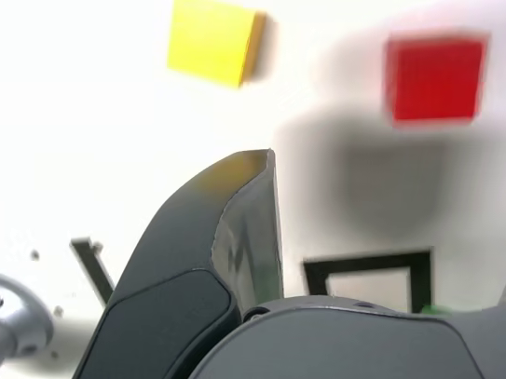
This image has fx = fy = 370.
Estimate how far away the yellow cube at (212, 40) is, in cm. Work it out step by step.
Actual size ≈ 3.8 cm
Opposite edges: (203, 78), (222, 2)
Size in the image = √((222 − 203)² + (78 − 2)²) = 78 px
Depth = focal length × actual size ÷ size in the image = 370 × 3.8 ÷ 78 = 18.0 cm
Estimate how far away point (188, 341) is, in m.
0.06
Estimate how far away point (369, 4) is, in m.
0.20
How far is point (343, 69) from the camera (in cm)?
21.7
